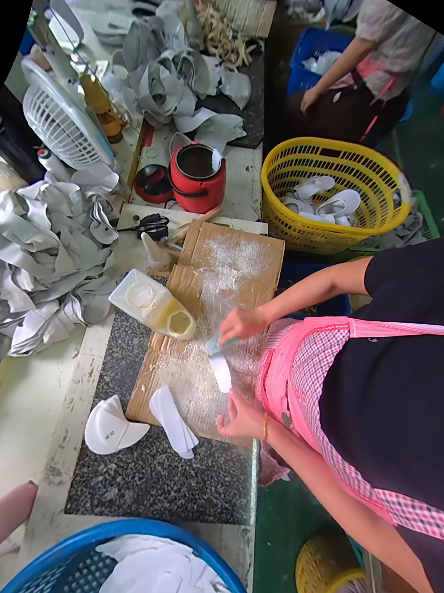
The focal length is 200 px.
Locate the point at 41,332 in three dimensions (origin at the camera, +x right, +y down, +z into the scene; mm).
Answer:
(-489, 98, 530)

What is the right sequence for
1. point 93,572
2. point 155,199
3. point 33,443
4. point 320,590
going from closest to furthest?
1. point 93,572
2. point 33,443
3. point 155,199
4. point 320,590

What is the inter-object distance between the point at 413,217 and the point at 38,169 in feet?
6.63

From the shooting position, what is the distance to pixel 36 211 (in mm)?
465

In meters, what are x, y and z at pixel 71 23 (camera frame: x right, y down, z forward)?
(-0.667, -1.208, 0.867)

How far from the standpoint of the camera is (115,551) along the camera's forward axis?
43.1cm

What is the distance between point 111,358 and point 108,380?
5.6cm

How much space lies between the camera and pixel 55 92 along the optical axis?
1.606ft

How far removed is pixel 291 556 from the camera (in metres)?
1.06

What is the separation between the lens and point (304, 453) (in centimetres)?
37.2

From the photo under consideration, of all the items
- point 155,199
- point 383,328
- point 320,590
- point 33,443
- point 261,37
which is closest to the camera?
point 383,328

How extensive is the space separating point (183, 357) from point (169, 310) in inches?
5.56

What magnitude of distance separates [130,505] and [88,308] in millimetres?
497

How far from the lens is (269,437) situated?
1.272 ft

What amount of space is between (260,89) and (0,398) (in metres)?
1.56

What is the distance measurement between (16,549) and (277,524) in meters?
1.23

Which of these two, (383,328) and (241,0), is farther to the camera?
(241,0)

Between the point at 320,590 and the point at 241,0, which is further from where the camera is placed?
the point at 241,0

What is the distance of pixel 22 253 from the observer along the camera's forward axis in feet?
1.47

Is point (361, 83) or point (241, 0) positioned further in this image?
point (241, 0)

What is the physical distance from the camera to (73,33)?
0.89 meters

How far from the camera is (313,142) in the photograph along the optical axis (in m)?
0.89

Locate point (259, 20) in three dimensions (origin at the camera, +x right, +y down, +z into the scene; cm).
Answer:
(19.1, -141.3, 100.5)
